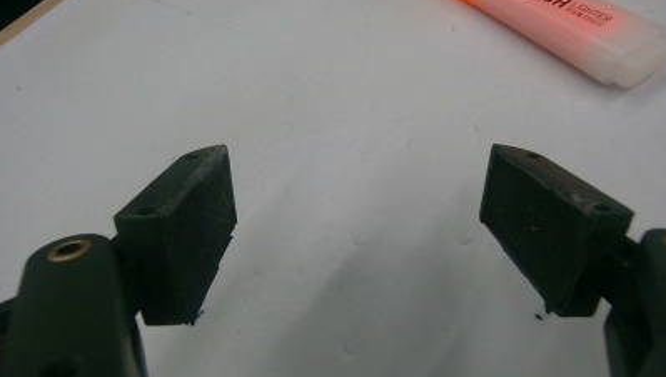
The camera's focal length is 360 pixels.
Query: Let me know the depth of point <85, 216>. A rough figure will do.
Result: 17 cm
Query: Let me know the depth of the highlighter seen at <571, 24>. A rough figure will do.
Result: 13 cm
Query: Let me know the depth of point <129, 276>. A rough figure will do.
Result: 7 cm
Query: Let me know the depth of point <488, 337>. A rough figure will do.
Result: 10 cm
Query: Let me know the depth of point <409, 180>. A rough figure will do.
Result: 13 cm
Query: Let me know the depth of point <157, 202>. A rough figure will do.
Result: 8 cm
